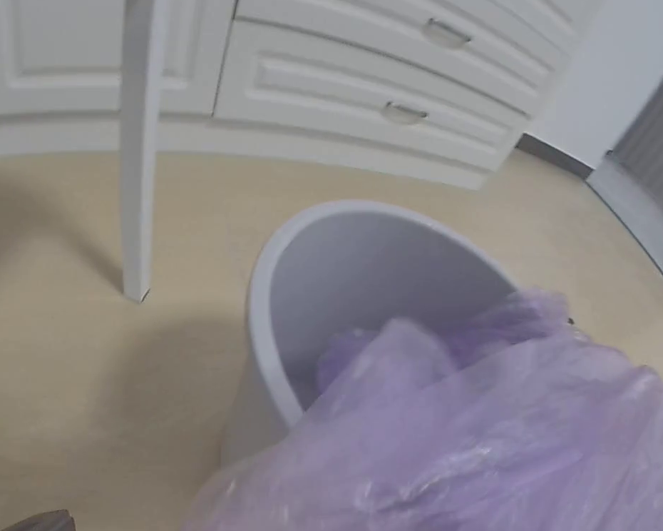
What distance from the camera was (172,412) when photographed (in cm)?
33.3

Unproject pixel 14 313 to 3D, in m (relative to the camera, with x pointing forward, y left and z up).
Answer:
(0.325, 0.364, -0.042)

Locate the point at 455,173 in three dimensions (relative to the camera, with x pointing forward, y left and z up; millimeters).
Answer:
(1015, -336, 251)

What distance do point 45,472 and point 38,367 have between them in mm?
118

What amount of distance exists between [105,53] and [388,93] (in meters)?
0.529

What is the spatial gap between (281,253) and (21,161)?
62.5 cm

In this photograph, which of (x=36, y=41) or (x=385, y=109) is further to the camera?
(x=385, y=109)

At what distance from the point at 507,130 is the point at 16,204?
1089 mm

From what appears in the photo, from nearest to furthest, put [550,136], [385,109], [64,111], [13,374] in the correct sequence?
[13,374], [64,111], [385,109], [550,136]

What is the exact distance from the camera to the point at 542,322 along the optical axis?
0.831ft

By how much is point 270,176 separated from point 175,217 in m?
0.240

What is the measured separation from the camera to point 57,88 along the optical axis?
1.560 feet

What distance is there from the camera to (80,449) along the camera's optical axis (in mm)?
263

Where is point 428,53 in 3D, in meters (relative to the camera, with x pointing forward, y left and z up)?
(0.707, -0.202, 0.416)

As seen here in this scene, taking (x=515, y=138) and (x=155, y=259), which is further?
(x=515, y=138)

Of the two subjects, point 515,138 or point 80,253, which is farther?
point 515,138

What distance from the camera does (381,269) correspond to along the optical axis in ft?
0.982

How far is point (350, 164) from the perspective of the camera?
87.2 cm

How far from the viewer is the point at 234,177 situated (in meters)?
0.682

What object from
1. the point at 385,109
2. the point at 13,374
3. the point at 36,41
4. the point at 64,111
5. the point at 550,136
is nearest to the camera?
the point at 13,374

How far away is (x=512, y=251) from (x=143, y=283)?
2.849ft

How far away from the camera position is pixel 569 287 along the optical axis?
0.972 metres

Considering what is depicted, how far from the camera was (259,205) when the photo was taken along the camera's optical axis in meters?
0.644
